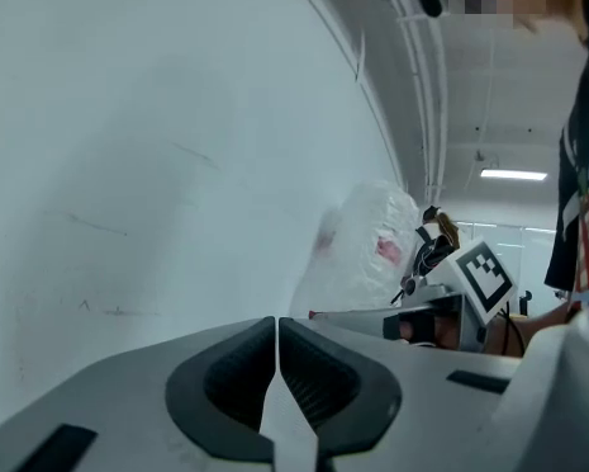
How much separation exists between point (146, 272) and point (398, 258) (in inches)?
24.58

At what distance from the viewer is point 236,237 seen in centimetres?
39.6

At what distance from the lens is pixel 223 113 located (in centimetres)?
33.0

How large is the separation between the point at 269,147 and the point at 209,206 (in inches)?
8.60

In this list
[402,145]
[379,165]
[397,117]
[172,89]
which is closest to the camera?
[172,89]

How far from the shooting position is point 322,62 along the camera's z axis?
0.607 meters

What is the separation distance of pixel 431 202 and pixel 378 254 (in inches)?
143.33

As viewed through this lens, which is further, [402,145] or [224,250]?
[402,145]

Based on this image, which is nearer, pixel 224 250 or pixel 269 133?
pixel 224 250

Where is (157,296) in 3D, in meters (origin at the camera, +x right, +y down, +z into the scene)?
(-0.229, 0.105, 0.269)

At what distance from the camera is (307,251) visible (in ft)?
2.073

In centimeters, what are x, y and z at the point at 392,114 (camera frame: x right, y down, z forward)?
(102.6, -121.8, 167.9)

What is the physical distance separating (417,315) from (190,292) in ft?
1.142

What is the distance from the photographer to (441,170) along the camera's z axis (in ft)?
7.683

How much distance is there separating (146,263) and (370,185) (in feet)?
2.143

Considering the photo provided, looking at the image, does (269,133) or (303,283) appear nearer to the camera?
(269,133)

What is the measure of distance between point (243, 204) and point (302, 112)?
1.211 ft

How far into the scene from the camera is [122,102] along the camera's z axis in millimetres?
181

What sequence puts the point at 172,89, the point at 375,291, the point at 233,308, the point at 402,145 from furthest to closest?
the point at 402,145, the point at 375,291, the point at 233,308, the point at 172,89

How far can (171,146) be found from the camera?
261mm

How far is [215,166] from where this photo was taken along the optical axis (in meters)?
0.336

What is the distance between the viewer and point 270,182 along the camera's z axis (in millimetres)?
461

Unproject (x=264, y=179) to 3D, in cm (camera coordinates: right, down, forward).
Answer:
(-7.1, -13.6, 44.3)
